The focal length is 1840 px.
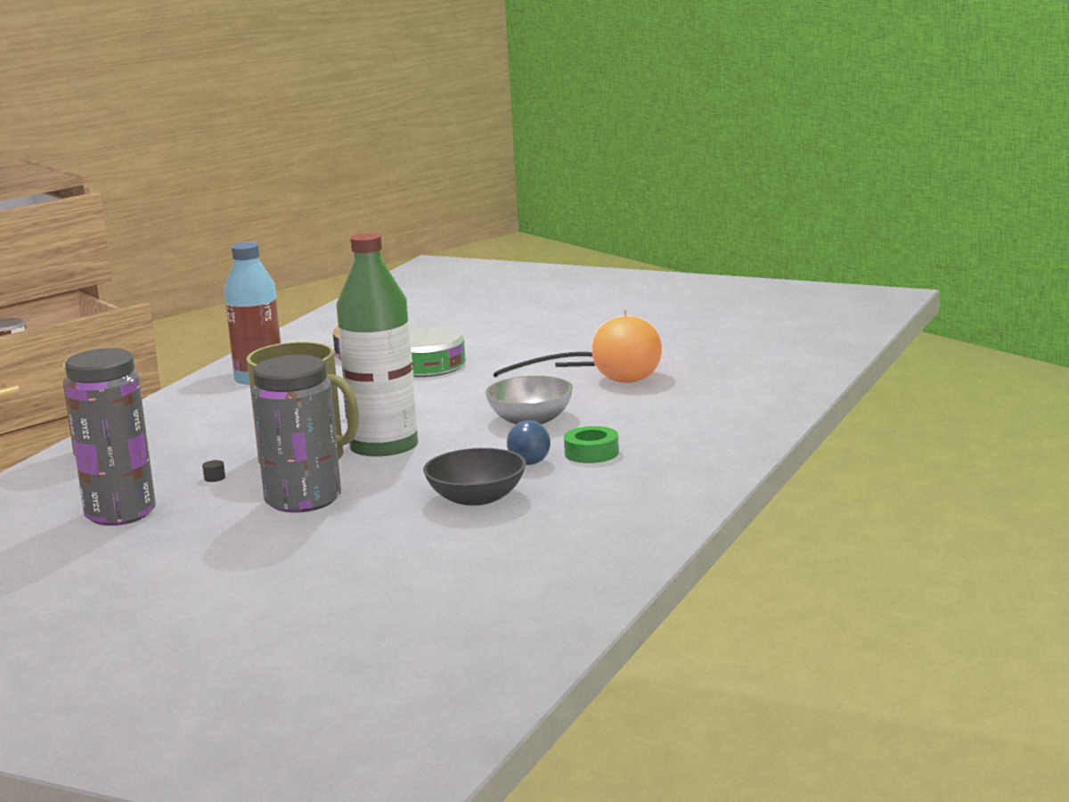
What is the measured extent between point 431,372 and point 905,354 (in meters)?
2.817

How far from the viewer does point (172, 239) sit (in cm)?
532.4

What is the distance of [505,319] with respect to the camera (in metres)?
2.255

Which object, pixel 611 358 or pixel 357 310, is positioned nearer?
pixel 357 310

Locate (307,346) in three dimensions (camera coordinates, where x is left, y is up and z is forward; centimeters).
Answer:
(22.6, 5.5, 184.1)

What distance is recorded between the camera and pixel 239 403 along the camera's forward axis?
2008mm

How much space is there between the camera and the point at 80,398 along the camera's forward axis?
64.94 inches

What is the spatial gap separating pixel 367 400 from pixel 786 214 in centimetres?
346.3

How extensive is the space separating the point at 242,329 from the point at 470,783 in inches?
36.51

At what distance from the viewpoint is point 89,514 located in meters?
1.692

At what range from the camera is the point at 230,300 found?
204.1 centimetres

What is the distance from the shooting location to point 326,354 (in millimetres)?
1829

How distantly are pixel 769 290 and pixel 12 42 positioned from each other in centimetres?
319.2

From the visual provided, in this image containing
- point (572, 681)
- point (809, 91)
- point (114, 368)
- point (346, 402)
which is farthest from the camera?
point (809, 91)

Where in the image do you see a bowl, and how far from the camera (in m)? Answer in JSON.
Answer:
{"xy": [475, 474], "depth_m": 1.737}

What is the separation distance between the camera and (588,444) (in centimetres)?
177.1

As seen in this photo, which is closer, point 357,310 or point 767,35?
point 357,310

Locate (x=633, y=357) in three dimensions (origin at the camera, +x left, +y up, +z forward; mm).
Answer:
(-106, 46, 1961)
